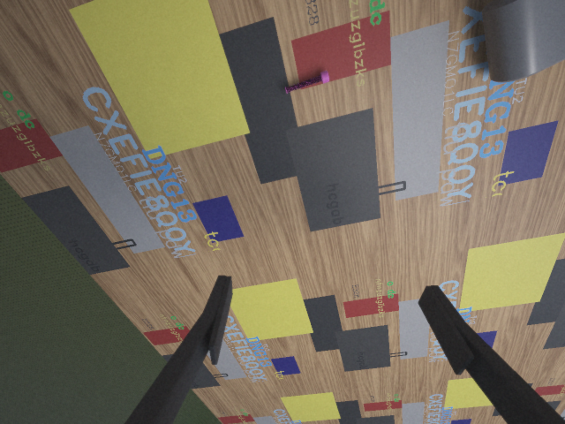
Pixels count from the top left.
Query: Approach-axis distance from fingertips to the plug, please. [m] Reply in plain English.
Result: Around 0.051 metres to go.
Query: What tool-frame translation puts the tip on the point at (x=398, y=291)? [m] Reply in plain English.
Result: The move is 0.087 metres right, 0.086 metres down and 0.076 metres forward.
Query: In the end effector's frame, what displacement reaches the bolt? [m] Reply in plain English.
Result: Estimate: 0.009 metres left, 0.096 metres up and 0.071 metres forward.
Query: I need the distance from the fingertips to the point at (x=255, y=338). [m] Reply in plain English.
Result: approx 0.192 metres
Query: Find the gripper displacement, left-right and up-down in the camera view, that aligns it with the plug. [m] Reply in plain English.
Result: Roughly 0.089 metres right and 0.117 metres up.
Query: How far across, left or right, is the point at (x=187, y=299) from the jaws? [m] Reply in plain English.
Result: Just about 0.122 metres left.
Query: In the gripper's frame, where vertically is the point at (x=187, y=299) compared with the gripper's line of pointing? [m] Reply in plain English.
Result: Nudge it 0.103 metres down.
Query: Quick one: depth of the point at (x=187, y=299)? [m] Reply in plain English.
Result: Depth: 0.262 metres.
